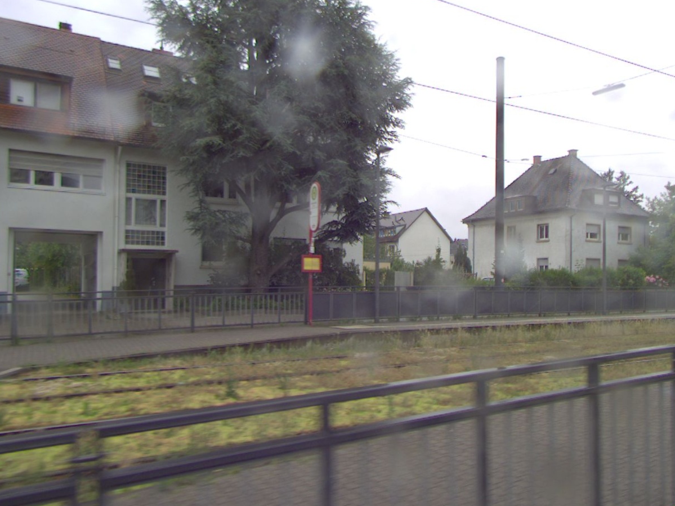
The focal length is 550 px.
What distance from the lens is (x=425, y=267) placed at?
28.7 meters

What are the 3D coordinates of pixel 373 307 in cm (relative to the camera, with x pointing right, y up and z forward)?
(97, -140, 1481)

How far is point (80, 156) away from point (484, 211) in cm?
3919

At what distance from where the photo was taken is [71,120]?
2176 centimetres

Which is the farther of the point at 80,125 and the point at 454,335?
the point at 80,125

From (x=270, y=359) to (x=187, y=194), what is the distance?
1587 cm

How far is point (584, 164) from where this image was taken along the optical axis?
167 feet

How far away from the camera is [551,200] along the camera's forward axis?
46500 millimetres

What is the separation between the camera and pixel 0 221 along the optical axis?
20655 mm

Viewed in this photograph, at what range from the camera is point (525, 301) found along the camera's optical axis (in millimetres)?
17961

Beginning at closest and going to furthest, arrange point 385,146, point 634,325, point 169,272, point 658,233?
point 385,146 → point 634,325 → point 169,272 → point 658,233

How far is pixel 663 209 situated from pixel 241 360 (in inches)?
1870

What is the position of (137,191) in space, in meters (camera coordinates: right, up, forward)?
(-8.27, 2.45, 23.19)

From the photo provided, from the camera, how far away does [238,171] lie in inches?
800

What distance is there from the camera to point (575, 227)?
4600 centimetres

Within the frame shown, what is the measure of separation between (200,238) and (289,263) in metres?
6.45

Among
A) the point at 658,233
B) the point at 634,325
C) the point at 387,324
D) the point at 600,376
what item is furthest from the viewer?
the point at 658,233

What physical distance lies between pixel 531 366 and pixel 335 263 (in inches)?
620

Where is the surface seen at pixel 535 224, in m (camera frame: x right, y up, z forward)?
(17.37, 2.34, 48.06)

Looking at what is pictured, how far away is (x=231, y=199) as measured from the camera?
25.0 metres

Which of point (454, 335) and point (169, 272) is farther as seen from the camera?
point (169, 272)

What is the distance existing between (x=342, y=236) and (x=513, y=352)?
12.6 meters
